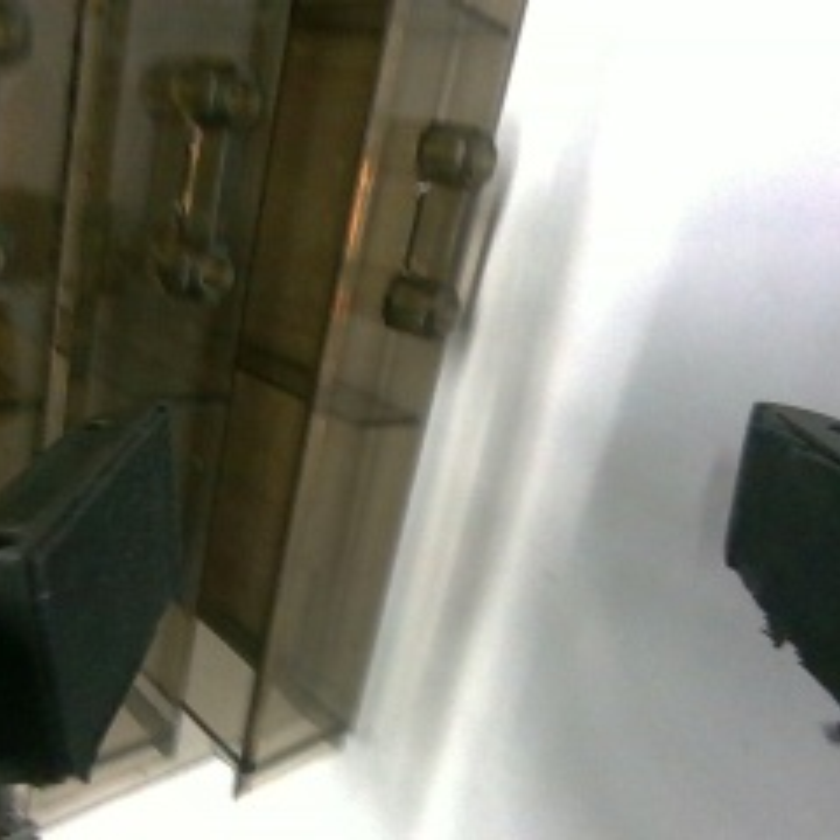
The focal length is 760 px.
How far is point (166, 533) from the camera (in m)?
0.091
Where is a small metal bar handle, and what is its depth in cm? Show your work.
Position in the image: (453, 148)
Edges: (418, 332), (462, 127)
Size in pixels = sqrt((462 - 418)**2 + (332 - 127)**2) = 210 px
Physical size ~ 3.5 cm
Depth = focal length * physical size / size in pixels = 760 * 3.5 / 210 = 12.7 cm
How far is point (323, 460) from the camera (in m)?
0.138
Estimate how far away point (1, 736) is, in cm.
6.7
